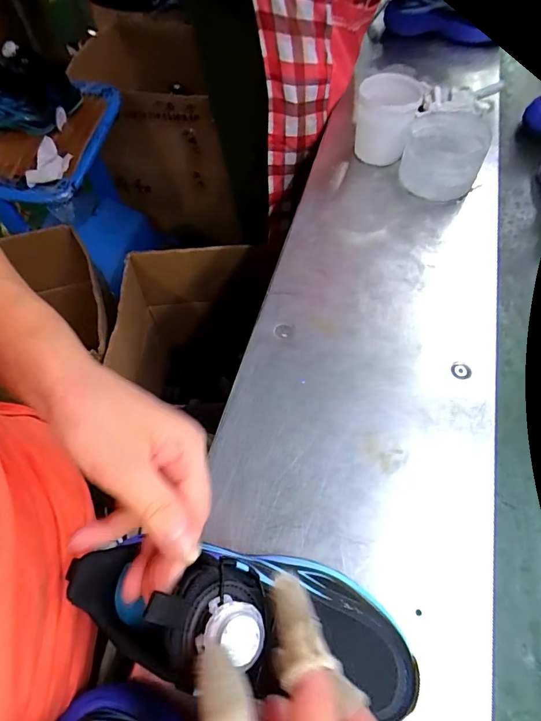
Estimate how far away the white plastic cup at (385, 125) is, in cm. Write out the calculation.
Opposite edges: (401, 73), (366, 164)
Real size ≈ 12.6 cm
Size in the image = √((401 − 366)² + (164 − 73)²) = 97 px
Focal length ≈ 410 px
Distance = focal length × real size ÷ size in the image = 410 × 12.6 ÷ 97 = 53.3 cm
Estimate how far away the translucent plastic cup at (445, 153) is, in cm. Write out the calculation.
Opposite edges: (443, 109), (443, 202)
Real size ≈ 11.6 cm
Size in the image = 202 − 109 = 93 px
Distance = focal length × real size ÷ size in the image = 410 × 11.6 ÷ 93 = 51.1 cm
